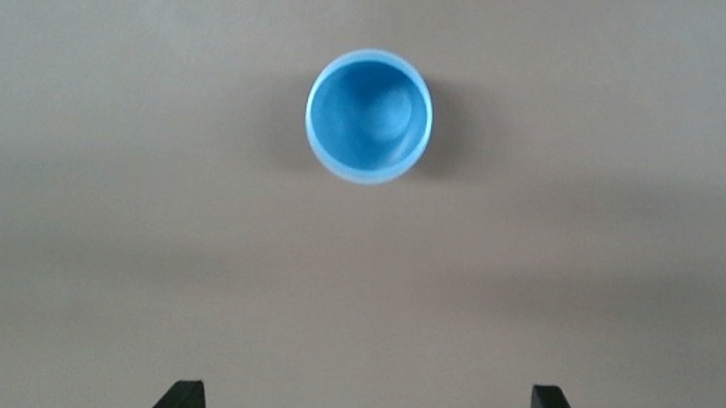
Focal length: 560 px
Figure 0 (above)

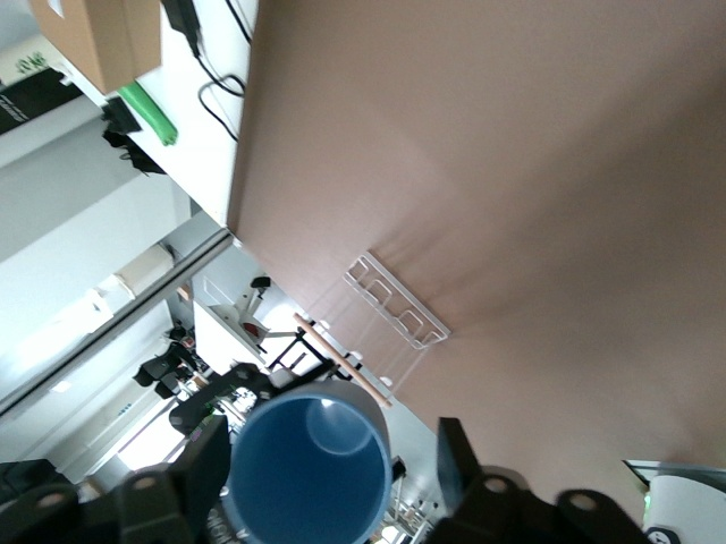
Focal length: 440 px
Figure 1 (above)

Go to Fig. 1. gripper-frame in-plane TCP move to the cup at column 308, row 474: Left by 2.2 cm, down by 7.1 cm.
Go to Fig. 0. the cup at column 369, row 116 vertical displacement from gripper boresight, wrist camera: Up by 8.8 cm.
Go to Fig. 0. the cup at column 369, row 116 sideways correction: Left by 1.9 cm.
